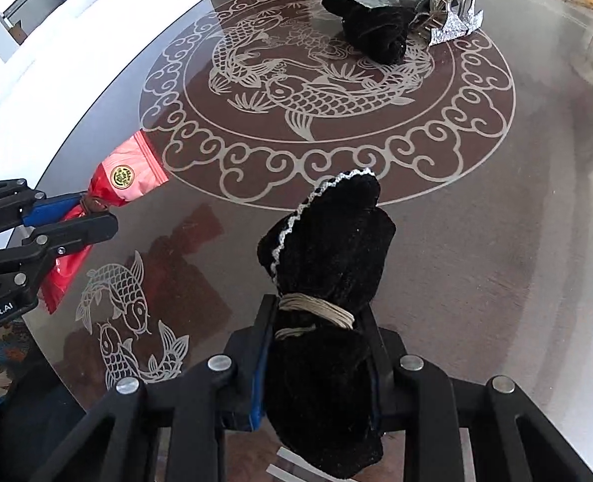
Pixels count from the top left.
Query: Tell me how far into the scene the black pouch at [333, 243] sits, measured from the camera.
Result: 104 millimeters
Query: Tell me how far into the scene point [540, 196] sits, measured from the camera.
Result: 163 millimeters
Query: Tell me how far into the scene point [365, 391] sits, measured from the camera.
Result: 80 millimeters
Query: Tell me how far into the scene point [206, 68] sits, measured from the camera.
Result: 261 millimeters
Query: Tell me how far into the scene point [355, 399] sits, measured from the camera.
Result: 79 millimeters
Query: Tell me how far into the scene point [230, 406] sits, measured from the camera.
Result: 67 millimeters
